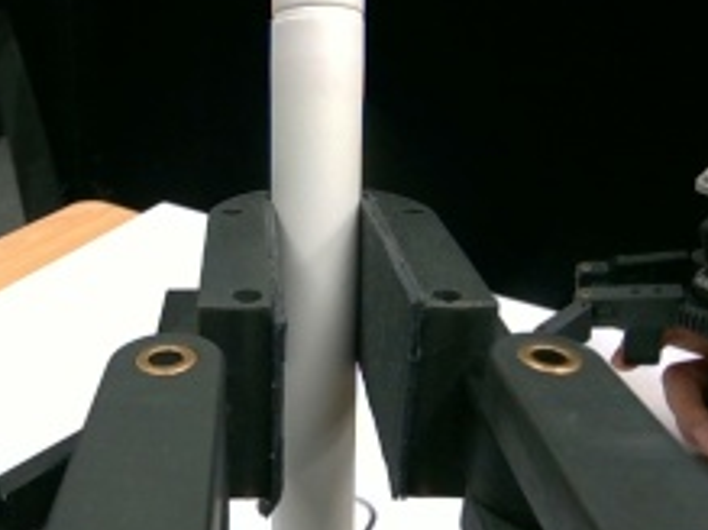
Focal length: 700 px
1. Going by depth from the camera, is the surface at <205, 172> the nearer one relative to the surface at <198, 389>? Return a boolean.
False
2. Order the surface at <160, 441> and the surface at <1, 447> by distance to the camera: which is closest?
The surface at <160, 441>.
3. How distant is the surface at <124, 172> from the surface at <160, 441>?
~129.6 cm.
